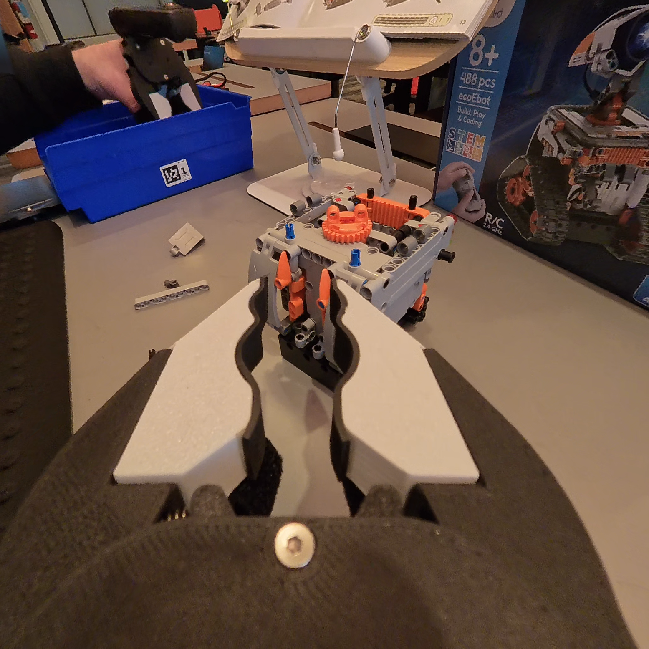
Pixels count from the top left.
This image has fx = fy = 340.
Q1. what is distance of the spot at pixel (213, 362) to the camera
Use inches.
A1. 3.4 in

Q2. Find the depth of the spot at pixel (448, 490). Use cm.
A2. 6.4 cm

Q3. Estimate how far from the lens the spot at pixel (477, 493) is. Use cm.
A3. 6.4 cm

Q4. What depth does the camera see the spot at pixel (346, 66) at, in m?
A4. 0.299 m

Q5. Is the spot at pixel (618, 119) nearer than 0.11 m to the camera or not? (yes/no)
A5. no

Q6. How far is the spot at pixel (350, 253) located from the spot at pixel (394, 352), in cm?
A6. 9.1 cm

